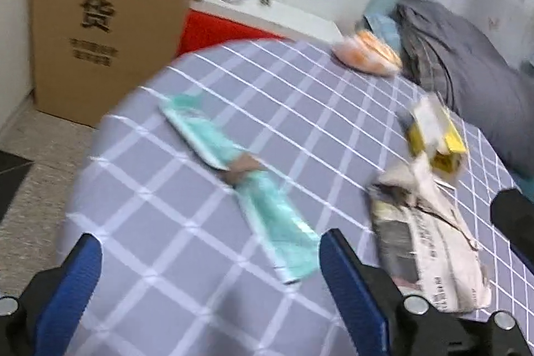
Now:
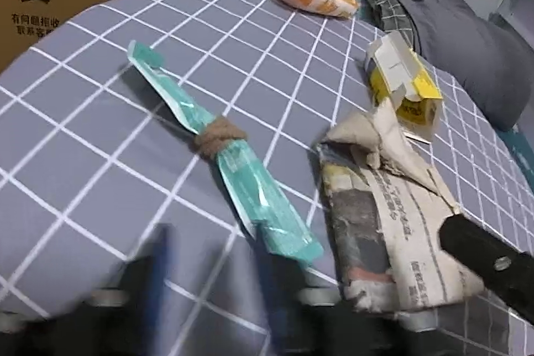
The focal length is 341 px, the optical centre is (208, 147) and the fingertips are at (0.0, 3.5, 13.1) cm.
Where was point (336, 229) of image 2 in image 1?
[381, 248]
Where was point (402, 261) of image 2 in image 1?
[428, 276]
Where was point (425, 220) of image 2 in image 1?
[447, 247]
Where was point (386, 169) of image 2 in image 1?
[419, 207]
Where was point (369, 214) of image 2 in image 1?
[405, 239]
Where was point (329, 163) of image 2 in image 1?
[377, 200]
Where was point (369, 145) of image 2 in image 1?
[408, 188]
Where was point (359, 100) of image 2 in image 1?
[401, 151]
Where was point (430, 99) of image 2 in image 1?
[457, 152]
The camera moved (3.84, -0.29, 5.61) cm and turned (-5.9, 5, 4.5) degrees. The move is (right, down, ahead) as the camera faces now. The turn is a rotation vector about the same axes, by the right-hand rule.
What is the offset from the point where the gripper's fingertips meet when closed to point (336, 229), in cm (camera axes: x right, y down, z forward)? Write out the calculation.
Match in image 1: (381, 248)
Lens distortion: too large to triangulate
Depth by eye ≈ 16.3 cm
Right of the camera ≈ 6.6 cm
Down from the camera ≈ 4.2 cm
From the fingertips = (right, down, depth) − fingertips = (6.6, 4.2, 16.3) − (0.0, 3.5, 13.1) = (6.6, 0.7, 3.2) cm
Between the fingers? no
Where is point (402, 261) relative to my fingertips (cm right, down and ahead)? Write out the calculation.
Match in image 1: (428, 276)
Lens distortion: too large to triangulate
Depth by eye ≈ 15.3 cm
Right of the camera ≈ 10.3 cm
Down from the camera ≈ 6.1 cm
From the fingertips = (right, down, depth) − fingertips = (10.3, 6.1, 15.3) − (0.0, 3.5, 13.1) = (10.3, 2.6, 2.2) cm
Between the fingers? no
